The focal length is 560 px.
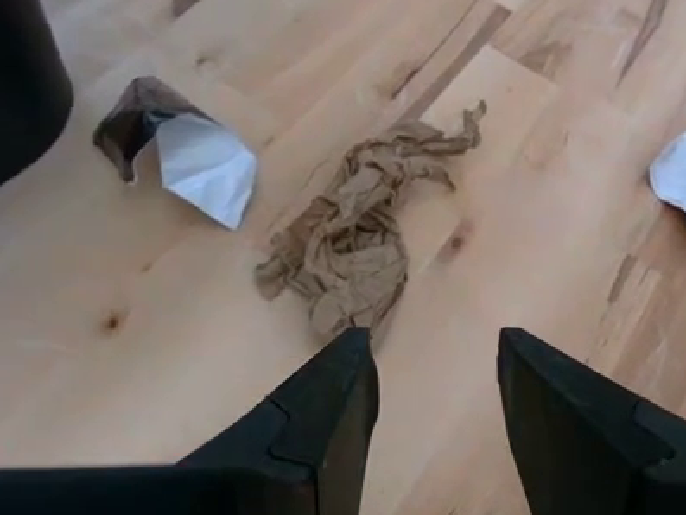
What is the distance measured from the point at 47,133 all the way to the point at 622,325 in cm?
26.3

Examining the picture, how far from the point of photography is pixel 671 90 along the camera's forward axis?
290 mm

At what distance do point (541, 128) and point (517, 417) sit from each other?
218 mm

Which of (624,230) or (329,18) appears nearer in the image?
(624,230)

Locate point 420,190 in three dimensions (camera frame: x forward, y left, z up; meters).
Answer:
(0.257, -0.036, 0.031)

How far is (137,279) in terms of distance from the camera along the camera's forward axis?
0.769 feet

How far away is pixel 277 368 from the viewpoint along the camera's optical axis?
22.1 cm

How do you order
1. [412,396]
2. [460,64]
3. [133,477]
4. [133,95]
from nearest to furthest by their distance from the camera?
[133,477] < [412,396] < [133,95] < [460,64]

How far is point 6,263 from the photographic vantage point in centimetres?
23.5

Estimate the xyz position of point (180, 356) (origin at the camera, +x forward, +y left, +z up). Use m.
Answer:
(0.222, 0.062, -0.039)

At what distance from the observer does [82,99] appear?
27.0cm

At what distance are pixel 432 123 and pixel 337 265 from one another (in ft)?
0.33

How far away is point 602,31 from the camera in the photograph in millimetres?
305

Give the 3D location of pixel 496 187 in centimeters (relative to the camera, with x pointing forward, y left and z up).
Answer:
(26.0, -7.3, 3.3)

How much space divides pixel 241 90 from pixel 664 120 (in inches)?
8.61

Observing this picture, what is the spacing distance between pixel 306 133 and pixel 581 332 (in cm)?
15.4

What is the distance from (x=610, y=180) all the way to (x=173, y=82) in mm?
218

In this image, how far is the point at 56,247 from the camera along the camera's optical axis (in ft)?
0.78

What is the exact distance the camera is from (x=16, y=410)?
212 mm

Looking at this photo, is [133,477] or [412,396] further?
[412,396]

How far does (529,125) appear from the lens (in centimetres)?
27.5

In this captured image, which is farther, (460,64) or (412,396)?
(460,64)

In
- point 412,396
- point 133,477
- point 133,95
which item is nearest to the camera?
point 133,477
